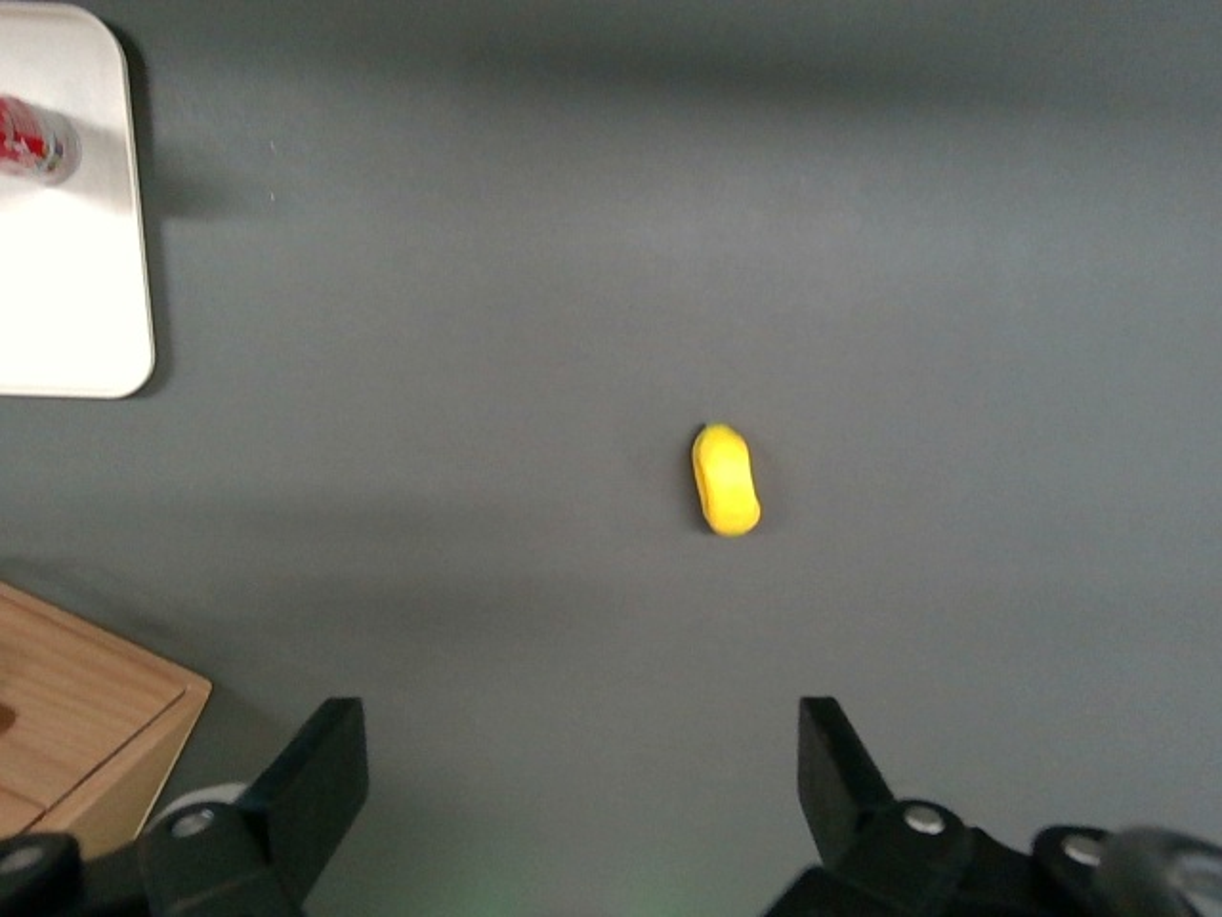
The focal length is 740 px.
Query: Edge to edge, how wide is the lemon?
Result: 42 millimeters
Query: Can u tell how long the lemon is
Result: 88 millimeters
Query: What is the distance between the camera and the bottle?
Result: 481 millimeters
